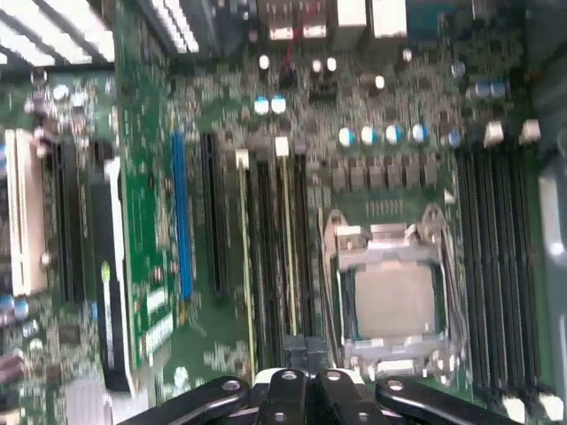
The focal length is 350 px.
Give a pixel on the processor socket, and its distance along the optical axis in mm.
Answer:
[394, 302], 192 mm

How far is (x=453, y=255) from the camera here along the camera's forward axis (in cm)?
20.0

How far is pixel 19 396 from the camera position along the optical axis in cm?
19.5

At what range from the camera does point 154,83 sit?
0.164 metres

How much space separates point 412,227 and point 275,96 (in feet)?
0.352

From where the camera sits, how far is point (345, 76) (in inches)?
7.90

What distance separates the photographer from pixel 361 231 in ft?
0.642

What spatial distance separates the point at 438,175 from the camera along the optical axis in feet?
0.659

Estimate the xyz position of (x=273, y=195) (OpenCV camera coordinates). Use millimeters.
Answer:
(-5, -13, 196)

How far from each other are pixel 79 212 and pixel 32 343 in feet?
0.258

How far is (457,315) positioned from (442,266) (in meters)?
0.029

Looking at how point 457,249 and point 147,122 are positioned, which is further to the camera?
point 457,249

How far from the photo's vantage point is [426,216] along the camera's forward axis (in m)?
0.199

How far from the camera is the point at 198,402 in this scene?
3.79 inches

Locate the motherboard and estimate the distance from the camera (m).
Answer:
[390,189], 0.200 m

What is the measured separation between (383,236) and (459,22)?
0.127 m

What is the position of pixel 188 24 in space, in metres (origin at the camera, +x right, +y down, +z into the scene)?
(-0.044, -0.091, 0.164)
